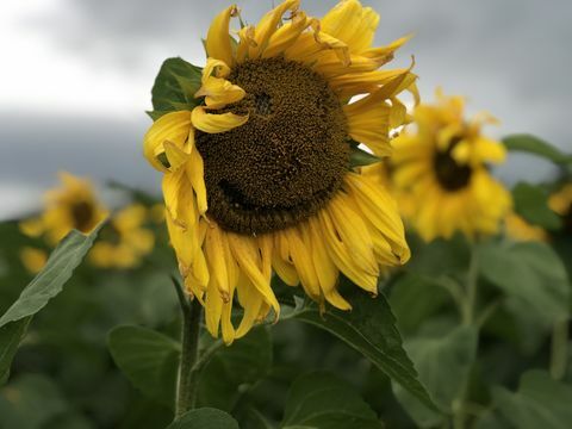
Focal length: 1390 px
To fit around the sunflower at x=449, y=172, the fingers should spread 8 inches.
As for the sunflower at x=449, y=172 and the sunflower center disc at x=275, y=149, the farther away is the sunflower.
Looking through the camera, the green leaf at x=371, y=337 is about 41 inches away.
